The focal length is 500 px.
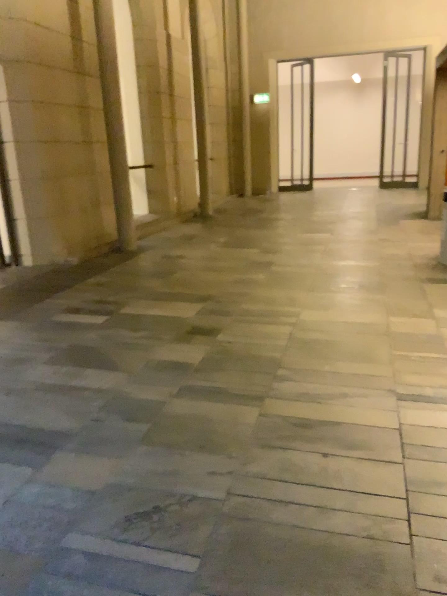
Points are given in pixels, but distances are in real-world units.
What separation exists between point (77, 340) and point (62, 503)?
1.59 meters

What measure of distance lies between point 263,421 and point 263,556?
0.77 metres

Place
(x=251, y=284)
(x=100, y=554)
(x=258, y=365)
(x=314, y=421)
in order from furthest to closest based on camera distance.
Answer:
(x=251, y=284) > (x=258, y=365) > (x=314, y=421) > (x=100, y=554)

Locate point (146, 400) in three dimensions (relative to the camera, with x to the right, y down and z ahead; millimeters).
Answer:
(-370, 532, 2439)

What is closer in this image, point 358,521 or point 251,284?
point 358,521

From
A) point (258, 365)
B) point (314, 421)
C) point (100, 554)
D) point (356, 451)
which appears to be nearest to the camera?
point (100, 554)

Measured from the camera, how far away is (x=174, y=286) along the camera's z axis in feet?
14.0

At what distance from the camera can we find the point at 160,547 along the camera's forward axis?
1531 millimetres

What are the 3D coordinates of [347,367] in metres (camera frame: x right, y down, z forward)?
(0.67, 0.41, 2.71)

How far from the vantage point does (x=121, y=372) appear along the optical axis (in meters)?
2.75

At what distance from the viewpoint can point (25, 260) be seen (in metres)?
4.96

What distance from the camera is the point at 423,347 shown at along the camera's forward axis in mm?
2967

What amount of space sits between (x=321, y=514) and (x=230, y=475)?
14.4 inches

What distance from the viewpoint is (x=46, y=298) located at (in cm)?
413

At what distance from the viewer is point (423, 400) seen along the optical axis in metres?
2.36

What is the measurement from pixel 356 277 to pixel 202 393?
2.42 metres

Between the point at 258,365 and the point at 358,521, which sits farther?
the point at 258,365

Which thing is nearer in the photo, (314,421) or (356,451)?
(356,451)

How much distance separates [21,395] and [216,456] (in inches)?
45.1

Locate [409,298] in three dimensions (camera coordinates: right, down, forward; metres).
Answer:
(1.46, 0.05, 3.88)

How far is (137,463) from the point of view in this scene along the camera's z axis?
1.94m

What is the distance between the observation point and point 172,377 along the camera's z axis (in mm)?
2676

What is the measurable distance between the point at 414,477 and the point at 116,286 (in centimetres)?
308
